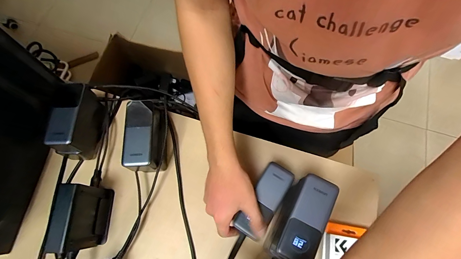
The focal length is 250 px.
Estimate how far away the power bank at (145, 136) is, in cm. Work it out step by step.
Opposite edges: (147, 101), (141, 171)
Physical size ≈ 14.6 cm
Apparent size = √((147 − 141)² + (171 − 101)²) = 70 px
Depth = focal length × physical size / apparent size = 250 × 14.6 / 70 = 52.1 cm
